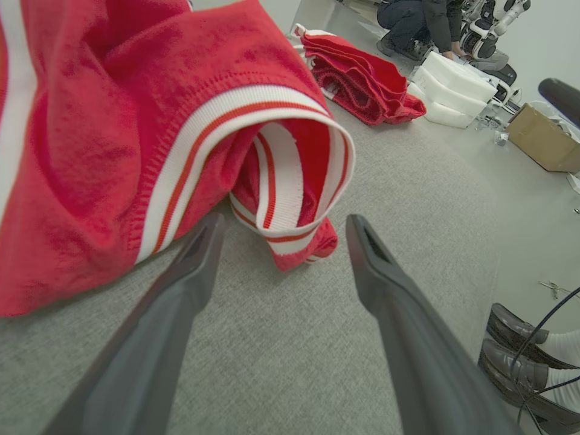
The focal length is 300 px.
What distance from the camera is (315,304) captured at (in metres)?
0.162

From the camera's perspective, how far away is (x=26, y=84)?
0.098 meters

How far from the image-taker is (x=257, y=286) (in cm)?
15.2

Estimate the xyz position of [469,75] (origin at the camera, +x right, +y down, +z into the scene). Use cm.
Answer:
(103.8, -82.5, 170.7)

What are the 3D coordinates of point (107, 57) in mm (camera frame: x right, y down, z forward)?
(-68, -60, 103)

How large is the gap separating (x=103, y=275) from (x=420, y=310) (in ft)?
0.360

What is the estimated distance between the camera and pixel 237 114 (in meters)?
0.110

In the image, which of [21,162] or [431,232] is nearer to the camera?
[21,162]

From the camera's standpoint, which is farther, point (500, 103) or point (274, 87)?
point (500, 103)

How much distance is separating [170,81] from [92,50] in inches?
1.08

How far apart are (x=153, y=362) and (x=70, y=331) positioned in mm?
70

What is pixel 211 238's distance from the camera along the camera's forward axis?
0.091m

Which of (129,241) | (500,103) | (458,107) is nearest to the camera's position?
(129,241)

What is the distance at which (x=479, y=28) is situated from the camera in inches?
84.91

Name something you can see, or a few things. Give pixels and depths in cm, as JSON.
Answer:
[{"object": "cardboard box", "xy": [544, 136], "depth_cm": 200.9}]

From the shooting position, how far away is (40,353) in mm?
97

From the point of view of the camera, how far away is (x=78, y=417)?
0.048 metres

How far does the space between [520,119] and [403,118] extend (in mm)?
2348
